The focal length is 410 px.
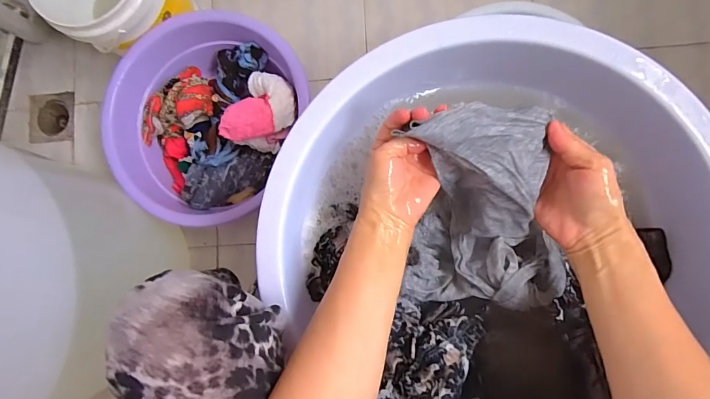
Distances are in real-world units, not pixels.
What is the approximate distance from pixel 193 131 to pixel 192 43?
0.150 meters

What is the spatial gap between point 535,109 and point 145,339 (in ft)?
1.155

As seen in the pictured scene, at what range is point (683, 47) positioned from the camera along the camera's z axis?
71.6cm

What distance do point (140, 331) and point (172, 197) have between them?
46.6 cm

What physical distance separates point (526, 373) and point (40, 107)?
38.06 inches

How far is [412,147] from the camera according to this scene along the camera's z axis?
1.216 feet

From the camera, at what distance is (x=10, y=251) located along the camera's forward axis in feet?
1.255

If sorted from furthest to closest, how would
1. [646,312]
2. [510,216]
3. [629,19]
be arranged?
[629,19]
[510,216]
[646,312]

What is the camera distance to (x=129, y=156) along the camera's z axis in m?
0.694

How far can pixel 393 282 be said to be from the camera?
0.349m

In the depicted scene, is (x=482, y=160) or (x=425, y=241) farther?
(x=425, y=241)

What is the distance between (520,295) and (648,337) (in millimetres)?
109

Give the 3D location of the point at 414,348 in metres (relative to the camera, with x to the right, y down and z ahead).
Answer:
(0.057, 0.142, 0.387)

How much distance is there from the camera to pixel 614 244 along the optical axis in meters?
0.321

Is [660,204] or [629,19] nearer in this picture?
[660,204]

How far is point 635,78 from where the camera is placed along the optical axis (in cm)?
36.0

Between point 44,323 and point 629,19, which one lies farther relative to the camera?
point 629,19

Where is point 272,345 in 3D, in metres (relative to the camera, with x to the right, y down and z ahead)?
(-0.069, 0.123, 0.342)

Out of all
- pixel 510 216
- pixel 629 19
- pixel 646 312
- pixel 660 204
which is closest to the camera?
pixel 646 312

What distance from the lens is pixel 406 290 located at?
424 millimetres

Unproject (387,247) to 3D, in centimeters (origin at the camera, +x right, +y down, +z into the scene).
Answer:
(2.8, 4.2, 35.4)

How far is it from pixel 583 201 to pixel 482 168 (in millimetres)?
85

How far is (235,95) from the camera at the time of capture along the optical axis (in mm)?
718
